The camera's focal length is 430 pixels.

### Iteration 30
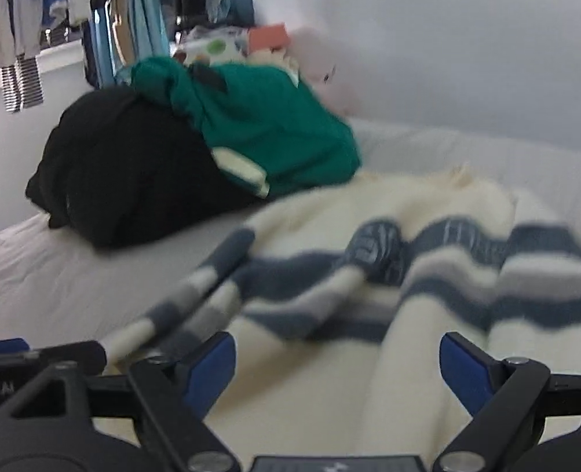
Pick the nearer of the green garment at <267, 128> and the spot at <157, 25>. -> The green garment at <267, 128>.
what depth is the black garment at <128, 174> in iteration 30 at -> 57.0 centimeters.
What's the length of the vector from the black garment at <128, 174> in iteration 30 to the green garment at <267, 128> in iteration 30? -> 21.5 centimeters.

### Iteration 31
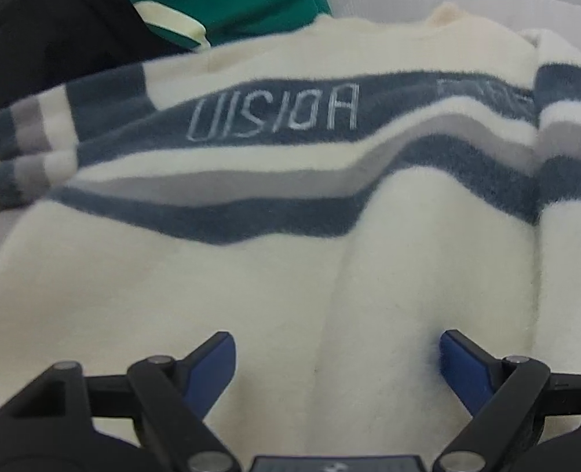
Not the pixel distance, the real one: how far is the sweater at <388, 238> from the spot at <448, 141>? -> 7.8 centimeters.
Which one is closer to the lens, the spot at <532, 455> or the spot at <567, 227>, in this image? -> The spot at <532, 455>.
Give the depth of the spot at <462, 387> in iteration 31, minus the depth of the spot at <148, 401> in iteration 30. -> 2.7 centimeters.
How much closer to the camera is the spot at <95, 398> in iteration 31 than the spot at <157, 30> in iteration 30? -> 162.4 centimeters.
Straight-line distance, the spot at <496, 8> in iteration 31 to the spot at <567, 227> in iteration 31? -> 45.2 centimeters.
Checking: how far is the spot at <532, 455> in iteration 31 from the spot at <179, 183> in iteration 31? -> 23.1 centimeters.
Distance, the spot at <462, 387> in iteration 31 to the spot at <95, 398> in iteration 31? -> 9.1 centimeters.
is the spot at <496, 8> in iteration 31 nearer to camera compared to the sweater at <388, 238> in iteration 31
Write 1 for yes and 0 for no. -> 0
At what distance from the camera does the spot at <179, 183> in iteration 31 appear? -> 24.8 centimeters.
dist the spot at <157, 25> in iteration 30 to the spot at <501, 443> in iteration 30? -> 200.8 centimeters.
